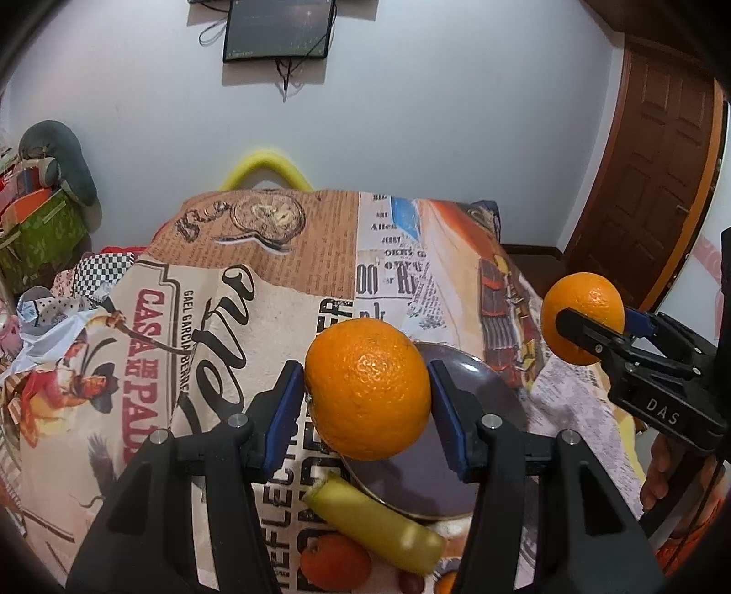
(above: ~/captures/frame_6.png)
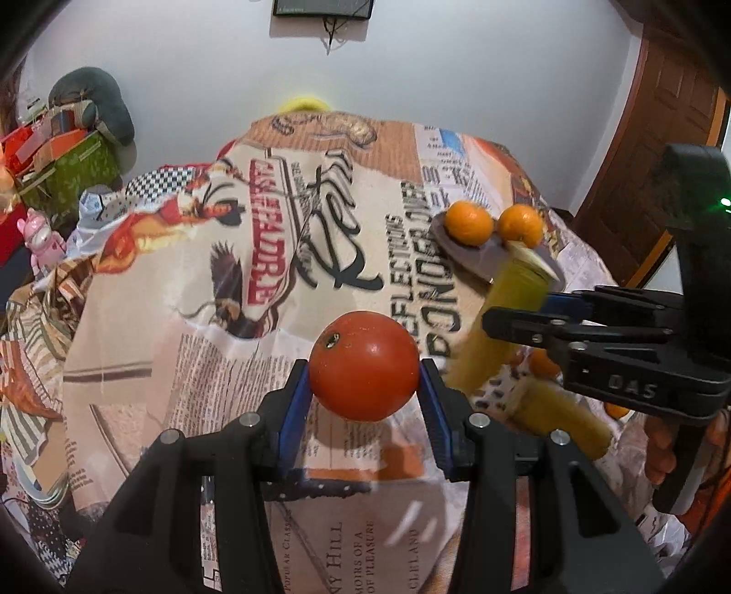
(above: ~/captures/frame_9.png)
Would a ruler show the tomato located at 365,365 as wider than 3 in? No.
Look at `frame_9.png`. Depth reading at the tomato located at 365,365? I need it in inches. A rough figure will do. In camera coordinates, the tomato located at 365,365 has a depth of 4 in.
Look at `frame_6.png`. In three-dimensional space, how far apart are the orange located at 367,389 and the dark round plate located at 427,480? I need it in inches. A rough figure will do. The distance from the orange located at 367,389 to the dark round plate located at 427,480 is 7 in.
